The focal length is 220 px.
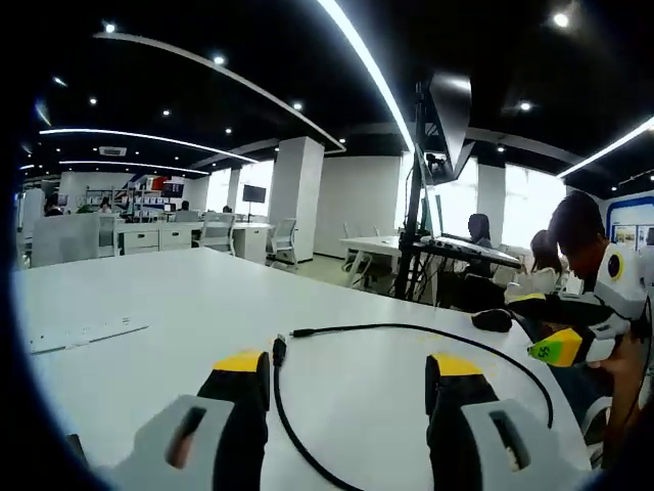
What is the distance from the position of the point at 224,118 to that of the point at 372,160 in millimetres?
3260

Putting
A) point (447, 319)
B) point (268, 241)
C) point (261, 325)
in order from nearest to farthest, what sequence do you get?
1. point (261, 325)
2. point (447, 319)
3. point (268, 241)

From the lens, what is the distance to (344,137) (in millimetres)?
4040

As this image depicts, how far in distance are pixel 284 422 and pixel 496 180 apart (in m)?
4.724

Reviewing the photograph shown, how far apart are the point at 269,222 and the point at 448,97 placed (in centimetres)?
420.2

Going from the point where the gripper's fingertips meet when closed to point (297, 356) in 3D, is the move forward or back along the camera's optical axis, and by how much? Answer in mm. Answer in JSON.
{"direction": "forward", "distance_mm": 115}

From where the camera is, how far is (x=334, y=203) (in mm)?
4886

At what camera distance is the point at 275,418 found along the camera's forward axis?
137mm

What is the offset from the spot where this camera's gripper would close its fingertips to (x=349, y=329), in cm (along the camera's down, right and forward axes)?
(7.3, 1.2, 20.1)

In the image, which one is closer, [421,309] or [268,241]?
[421,309]

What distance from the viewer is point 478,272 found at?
1.634m

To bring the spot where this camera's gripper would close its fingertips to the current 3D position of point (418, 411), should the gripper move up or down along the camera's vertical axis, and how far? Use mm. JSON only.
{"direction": "down", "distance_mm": 104}

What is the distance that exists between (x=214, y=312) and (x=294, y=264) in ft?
11.298

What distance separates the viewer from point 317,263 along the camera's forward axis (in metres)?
4.271

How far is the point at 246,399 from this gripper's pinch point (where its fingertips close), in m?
0.073

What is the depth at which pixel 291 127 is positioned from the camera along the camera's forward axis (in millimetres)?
3630

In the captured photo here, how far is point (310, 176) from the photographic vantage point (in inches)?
158.27

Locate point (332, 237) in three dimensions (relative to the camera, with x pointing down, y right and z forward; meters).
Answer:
(-0.311, -0.265, 4.957)

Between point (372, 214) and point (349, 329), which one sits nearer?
point (349, 329)

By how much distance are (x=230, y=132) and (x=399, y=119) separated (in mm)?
3387

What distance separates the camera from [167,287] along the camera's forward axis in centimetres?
34.8

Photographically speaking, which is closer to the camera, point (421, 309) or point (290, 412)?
point (290, 412)

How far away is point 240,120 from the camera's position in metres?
3.129

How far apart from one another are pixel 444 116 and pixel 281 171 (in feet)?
13.234

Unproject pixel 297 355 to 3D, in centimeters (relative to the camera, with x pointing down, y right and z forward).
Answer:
(12.9, -5.8, 24.2)

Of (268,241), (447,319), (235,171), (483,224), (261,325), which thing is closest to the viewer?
(261,325)

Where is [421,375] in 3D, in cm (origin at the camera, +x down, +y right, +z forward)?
(14.9, 9.3, 21.5)
